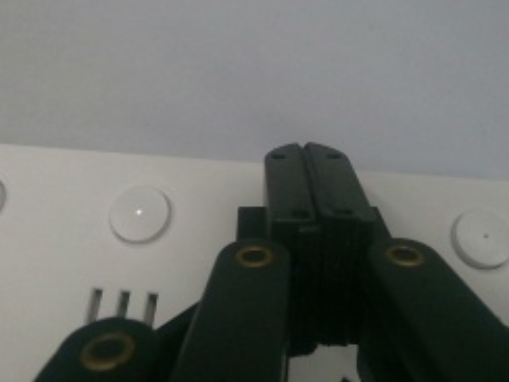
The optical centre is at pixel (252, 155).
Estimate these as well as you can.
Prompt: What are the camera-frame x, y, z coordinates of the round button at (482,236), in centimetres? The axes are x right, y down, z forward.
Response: (5.5, 2.0, 10.9)

